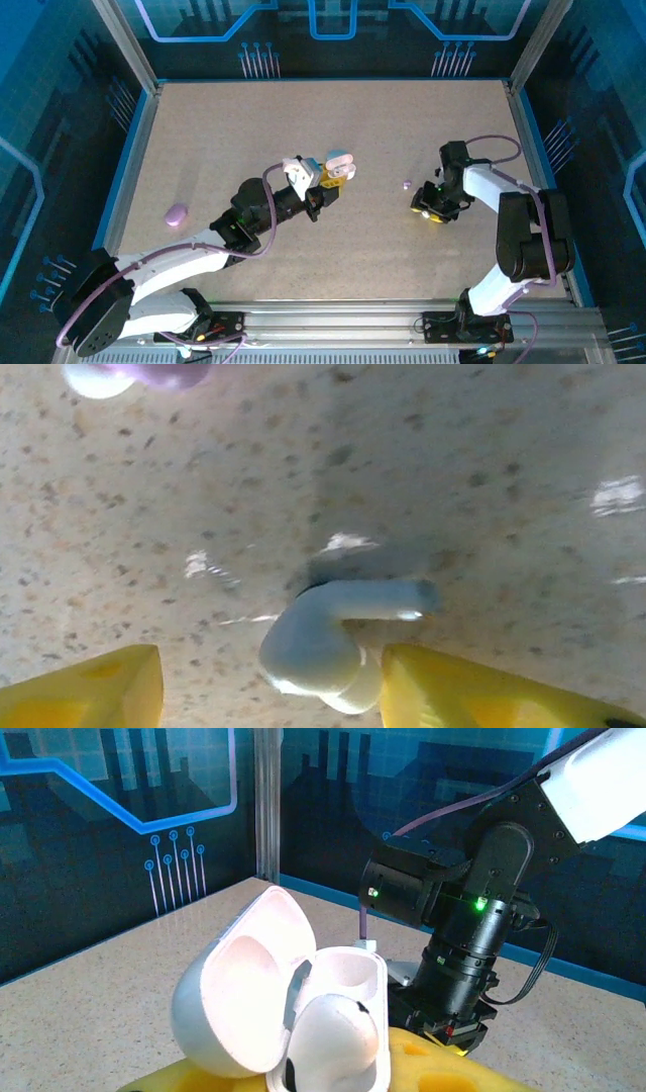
Question: sideways + vertical offset from gripper axis to the pale blue earbud at 315,655
I need it in centimetres. Tell me briefly.
Answer: The move is 0.8 centimeters right and 0.8 centimeters up.

